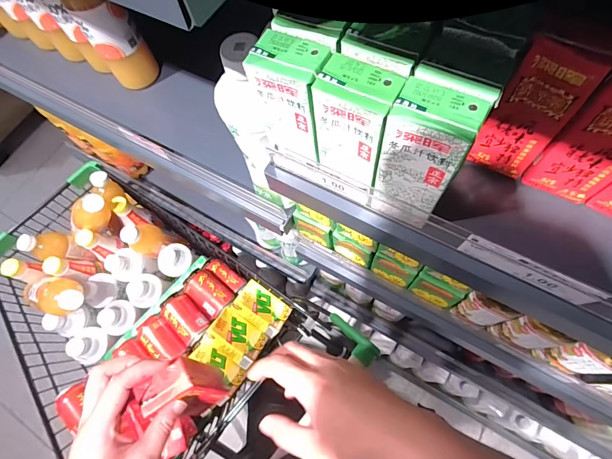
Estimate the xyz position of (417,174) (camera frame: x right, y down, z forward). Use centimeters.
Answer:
(8.5, -4.2, 26.2)

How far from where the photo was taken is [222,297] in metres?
0.758

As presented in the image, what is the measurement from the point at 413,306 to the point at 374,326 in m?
0.361

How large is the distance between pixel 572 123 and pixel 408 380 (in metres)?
1.239

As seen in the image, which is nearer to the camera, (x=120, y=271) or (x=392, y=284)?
(x=392, y=284)

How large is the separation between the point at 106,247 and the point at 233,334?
1.447 ft

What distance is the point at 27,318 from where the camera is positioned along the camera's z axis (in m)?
0.784

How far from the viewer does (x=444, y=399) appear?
124.8 cm

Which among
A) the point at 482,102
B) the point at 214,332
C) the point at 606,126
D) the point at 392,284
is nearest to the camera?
the point at 482,102

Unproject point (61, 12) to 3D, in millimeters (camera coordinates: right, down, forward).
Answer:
(-410, -364, 576)

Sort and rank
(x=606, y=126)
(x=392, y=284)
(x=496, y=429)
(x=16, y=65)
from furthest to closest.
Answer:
(x=496, y=429), (x=16, y=65), (x=392, y=284), (x=606, y=126)

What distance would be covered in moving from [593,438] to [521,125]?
2.718 ft

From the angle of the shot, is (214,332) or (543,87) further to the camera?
(214,332)

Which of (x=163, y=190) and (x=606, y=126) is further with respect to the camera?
(x=163, y=190)

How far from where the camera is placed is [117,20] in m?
0.562

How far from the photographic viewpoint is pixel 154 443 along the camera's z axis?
0.321 metres

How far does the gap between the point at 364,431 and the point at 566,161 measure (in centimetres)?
27.9

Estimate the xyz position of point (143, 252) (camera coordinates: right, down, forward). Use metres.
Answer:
(-0.405, 0.058, 0.857)

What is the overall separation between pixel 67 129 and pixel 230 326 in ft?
2.531

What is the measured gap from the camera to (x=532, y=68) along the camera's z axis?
0.251 m

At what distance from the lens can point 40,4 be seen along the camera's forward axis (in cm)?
59.0

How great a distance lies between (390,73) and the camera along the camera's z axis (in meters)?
0.234

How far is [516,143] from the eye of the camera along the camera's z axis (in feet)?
0.983
